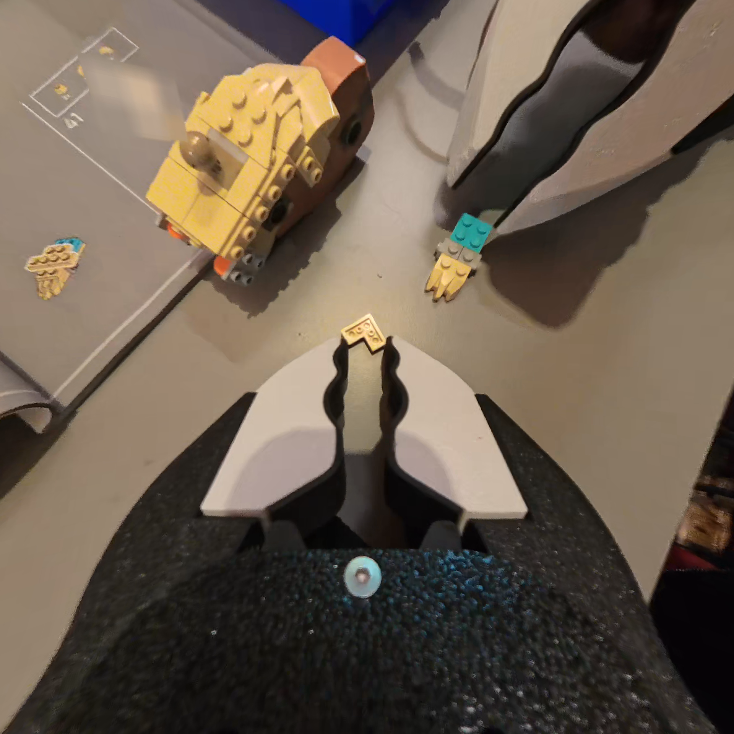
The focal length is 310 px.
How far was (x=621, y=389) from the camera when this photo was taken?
15.1 centimetres

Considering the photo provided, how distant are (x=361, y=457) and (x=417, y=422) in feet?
0.21

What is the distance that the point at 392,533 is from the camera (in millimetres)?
136

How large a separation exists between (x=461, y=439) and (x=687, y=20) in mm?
129

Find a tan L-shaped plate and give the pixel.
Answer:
(363, 333)

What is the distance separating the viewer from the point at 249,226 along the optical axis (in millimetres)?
107

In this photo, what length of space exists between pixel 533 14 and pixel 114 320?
19.0 centimetres

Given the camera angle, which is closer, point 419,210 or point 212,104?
point 212,104

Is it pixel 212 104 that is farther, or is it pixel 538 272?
pixel 538 272

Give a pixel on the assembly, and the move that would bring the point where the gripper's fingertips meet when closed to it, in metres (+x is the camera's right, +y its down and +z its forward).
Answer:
[460,254], offset (0.046, -0.043, 0.005)

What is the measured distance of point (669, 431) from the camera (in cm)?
14.9

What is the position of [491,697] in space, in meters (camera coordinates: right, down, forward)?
(0.015, 0.041, 0.038)

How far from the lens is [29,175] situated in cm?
14.5

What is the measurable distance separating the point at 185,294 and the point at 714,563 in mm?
291

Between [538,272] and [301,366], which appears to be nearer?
[301,366]

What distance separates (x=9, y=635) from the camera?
0.12 m

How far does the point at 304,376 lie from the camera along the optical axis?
0.330 feet

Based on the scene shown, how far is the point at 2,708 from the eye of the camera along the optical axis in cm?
11.9

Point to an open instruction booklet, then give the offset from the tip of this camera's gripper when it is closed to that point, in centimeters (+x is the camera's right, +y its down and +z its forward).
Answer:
(79, 179), offset (-13.6, -7.8, 0.3)

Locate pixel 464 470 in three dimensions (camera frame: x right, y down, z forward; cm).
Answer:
(2.2, 2.4, 7.1)
